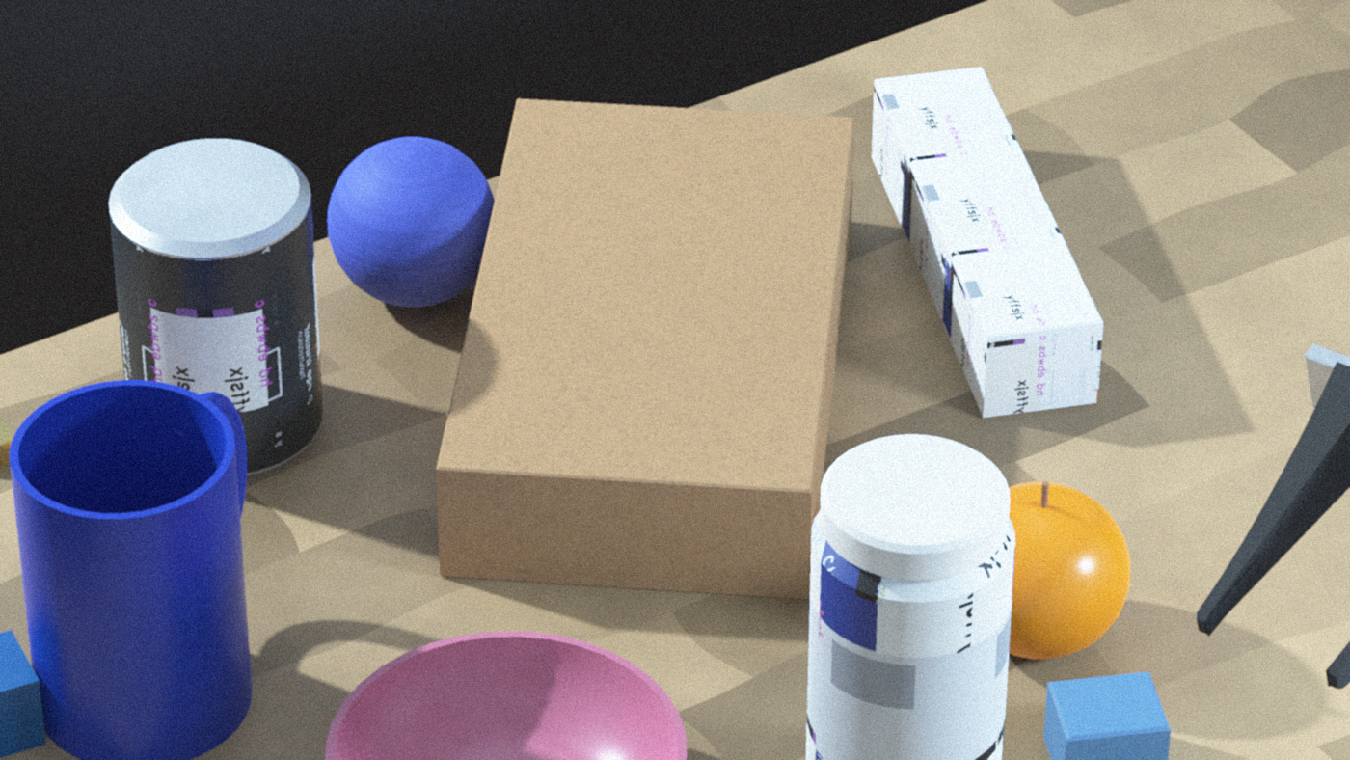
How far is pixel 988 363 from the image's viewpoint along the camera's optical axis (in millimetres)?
1780

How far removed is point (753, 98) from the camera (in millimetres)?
1969

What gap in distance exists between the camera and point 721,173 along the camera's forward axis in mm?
1836

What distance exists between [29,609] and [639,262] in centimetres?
29.6

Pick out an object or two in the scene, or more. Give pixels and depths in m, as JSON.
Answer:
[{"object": "mug", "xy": [135, 579], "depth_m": 1.585}, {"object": "jar", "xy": [909, 604], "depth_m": 1.517}]

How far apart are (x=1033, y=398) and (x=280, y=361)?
0.29m

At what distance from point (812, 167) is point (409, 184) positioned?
15.9 cm

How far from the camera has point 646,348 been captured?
5.727 feet

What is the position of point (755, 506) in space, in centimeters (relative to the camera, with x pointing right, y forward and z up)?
(2.9, 168.6, -4.6)

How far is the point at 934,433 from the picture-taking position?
178.9 cm

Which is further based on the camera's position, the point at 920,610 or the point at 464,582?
the point at 464,582

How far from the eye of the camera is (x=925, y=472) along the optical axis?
1538mm

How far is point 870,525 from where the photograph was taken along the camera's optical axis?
1.52 meters

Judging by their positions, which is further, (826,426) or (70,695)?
(826,426)

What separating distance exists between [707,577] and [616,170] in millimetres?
204

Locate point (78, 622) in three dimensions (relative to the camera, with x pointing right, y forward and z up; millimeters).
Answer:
(-203, 1600, -83)

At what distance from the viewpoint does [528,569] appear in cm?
171.4

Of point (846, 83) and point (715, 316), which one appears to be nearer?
point (715, 316)
